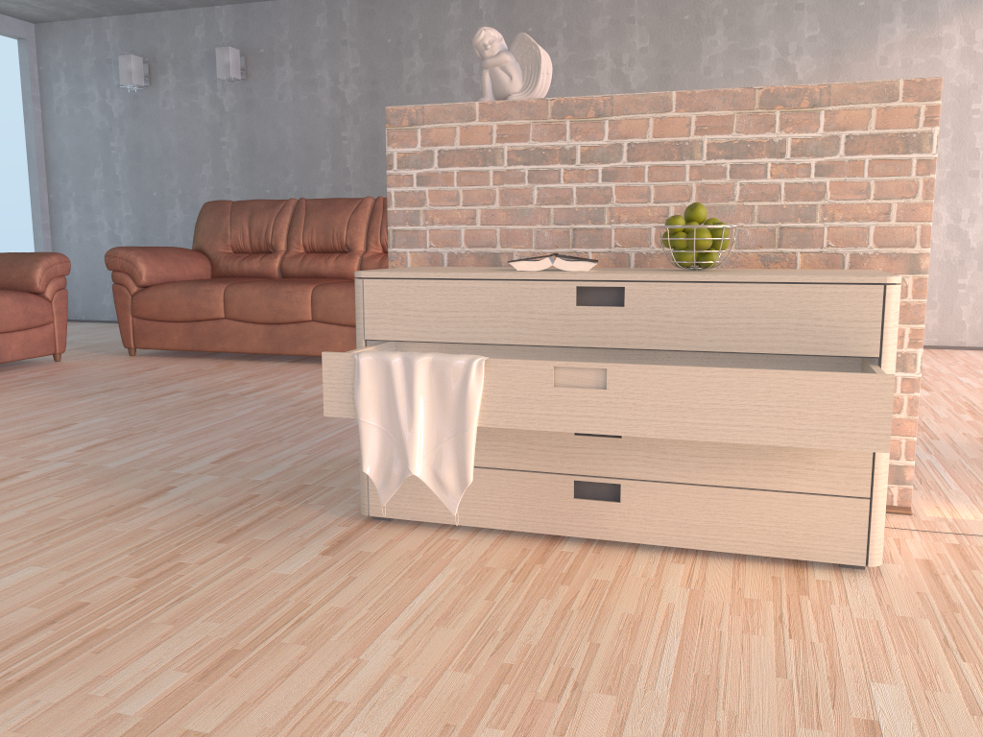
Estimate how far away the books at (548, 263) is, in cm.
202.8
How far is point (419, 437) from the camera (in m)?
1.736
